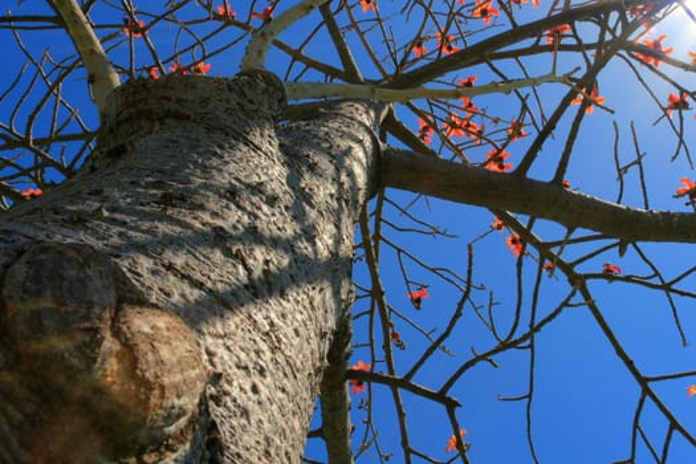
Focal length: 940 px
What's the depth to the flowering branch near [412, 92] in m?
2.63
